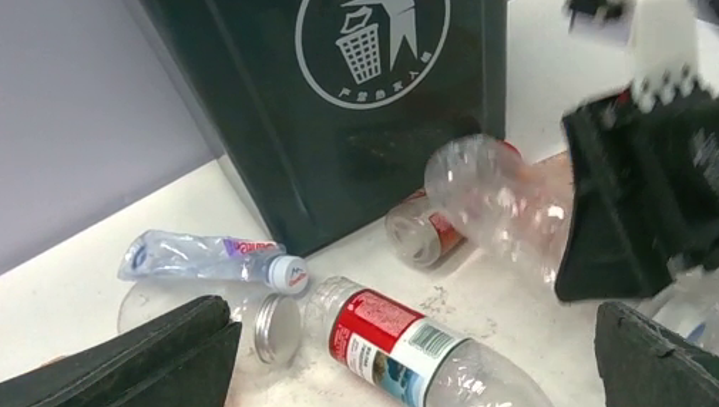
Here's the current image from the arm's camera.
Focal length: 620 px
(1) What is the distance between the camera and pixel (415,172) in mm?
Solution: 581 millimetres
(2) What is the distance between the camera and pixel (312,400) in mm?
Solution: 468 millimetres
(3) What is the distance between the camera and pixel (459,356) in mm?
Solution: 398 millimetres
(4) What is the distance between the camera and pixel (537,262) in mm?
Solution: 409 millimetres
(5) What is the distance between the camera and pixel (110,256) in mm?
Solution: 650 millimetres
